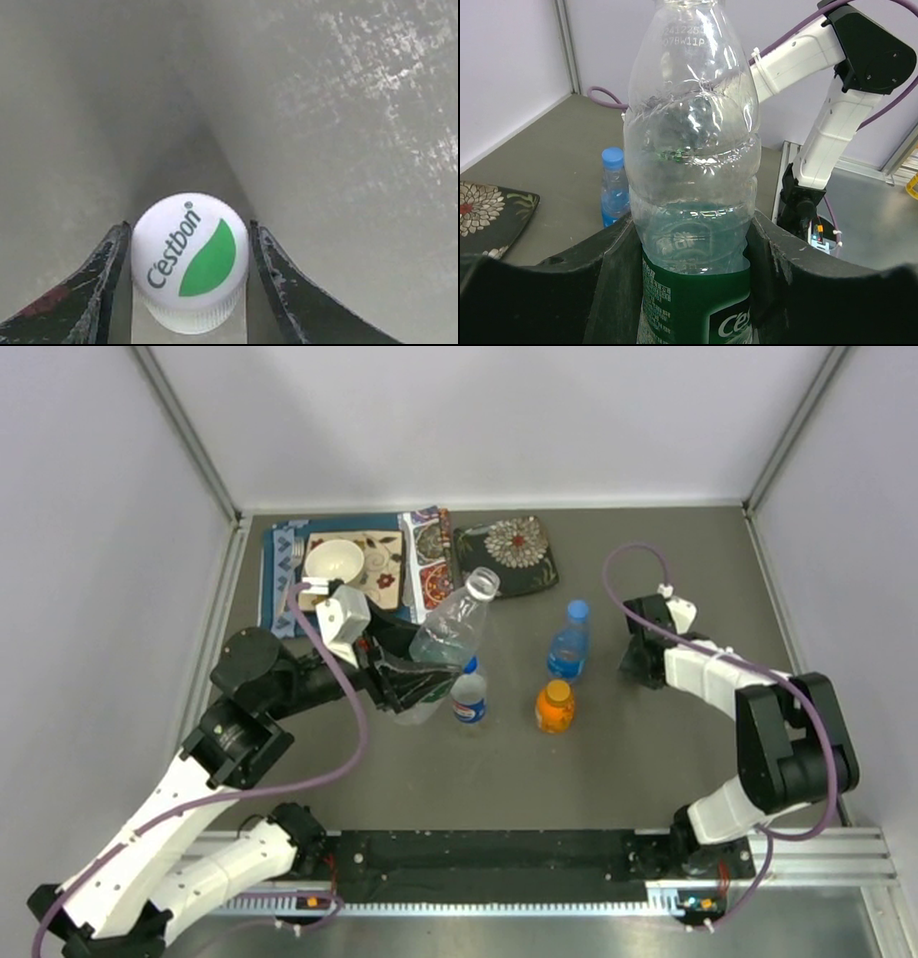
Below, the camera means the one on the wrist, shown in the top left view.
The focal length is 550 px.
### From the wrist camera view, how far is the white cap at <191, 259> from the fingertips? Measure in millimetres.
roughly 23 millimetres

